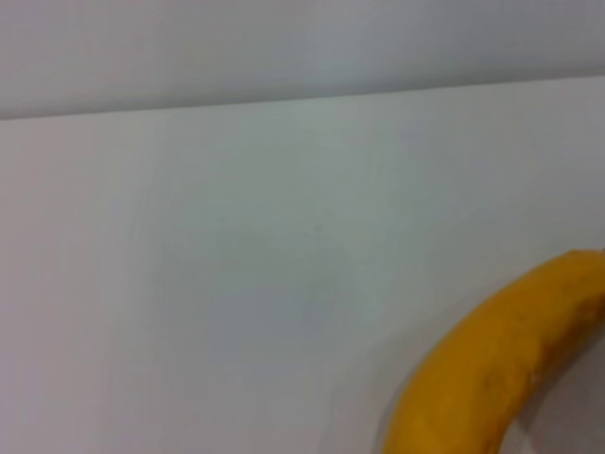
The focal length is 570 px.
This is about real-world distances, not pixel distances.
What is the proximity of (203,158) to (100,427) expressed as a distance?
0.179 m

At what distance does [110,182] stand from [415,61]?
23.0cm

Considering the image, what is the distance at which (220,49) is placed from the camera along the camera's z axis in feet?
1.297

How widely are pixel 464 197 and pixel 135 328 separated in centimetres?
19.2

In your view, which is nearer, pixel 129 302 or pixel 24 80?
pixel 129 302

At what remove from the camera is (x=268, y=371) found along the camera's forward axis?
254mm

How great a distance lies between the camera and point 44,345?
0.269m

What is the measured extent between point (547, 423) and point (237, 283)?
15.1cm

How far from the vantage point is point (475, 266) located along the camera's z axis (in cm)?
29.2

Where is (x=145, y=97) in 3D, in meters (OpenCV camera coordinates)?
(-0.109, -0.095, 0.417)

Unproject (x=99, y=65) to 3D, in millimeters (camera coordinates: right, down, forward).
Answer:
(-133, -111, 395)

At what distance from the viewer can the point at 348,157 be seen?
0.359 m

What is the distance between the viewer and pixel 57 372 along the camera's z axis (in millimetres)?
259

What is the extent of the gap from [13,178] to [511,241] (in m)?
0.293

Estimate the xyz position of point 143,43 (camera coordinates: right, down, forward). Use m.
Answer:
(-0.102, -0.124, 0.386)

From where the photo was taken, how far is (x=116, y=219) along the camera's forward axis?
32.7cm

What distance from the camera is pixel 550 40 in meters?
0.419

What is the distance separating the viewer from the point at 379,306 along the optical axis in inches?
10.89

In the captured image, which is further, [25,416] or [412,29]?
[412,29]

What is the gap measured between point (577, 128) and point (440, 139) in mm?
87

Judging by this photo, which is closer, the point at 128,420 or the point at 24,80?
the point at 128,420
